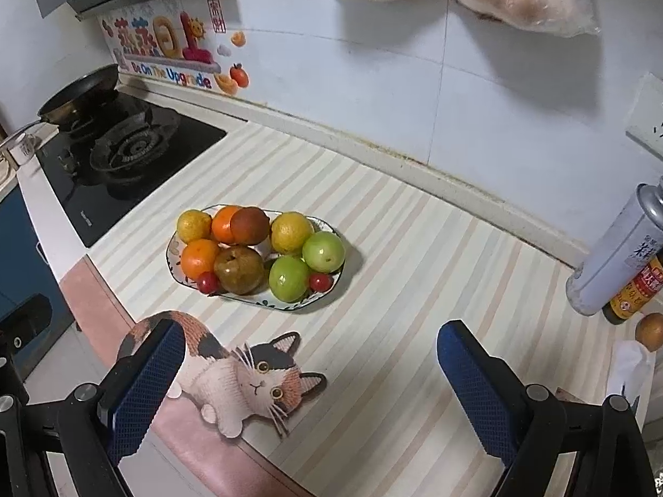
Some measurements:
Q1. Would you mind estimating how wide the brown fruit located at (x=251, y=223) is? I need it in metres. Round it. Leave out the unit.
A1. 0.05

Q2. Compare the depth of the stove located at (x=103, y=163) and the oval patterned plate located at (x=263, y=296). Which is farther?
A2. stove

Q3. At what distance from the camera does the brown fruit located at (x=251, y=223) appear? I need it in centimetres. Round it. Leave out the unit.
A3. 44

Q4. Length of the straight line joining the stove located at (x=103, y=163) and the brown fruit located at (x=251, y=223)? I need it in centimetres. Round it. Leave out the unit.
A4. 50

